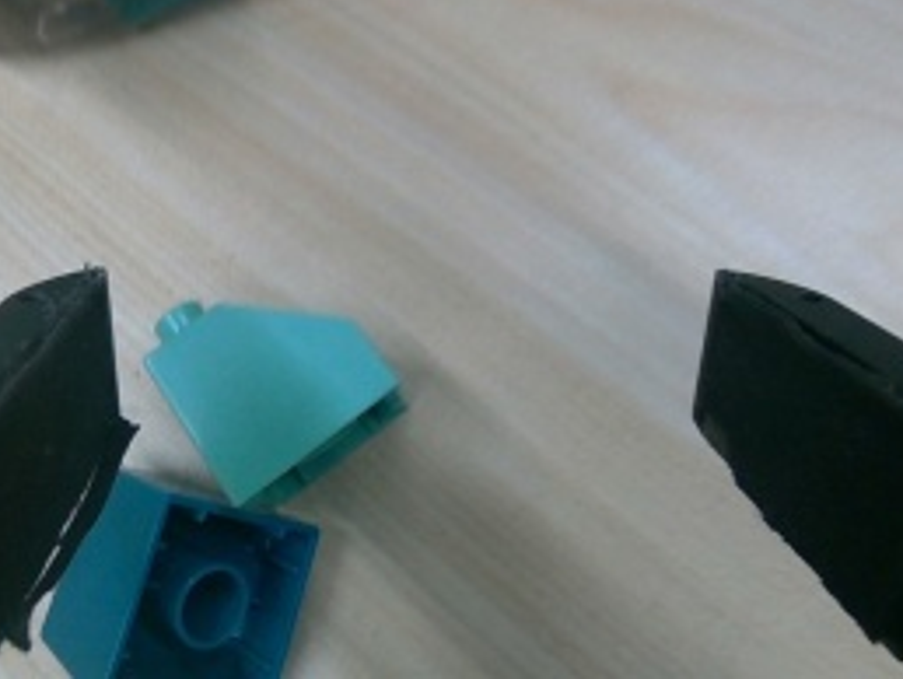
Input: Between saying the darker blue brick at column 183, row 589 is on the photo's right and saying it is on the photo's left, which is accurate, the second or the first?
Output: the second
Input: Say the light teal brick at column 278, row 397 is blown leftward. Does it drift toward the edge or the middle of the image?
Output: the edge
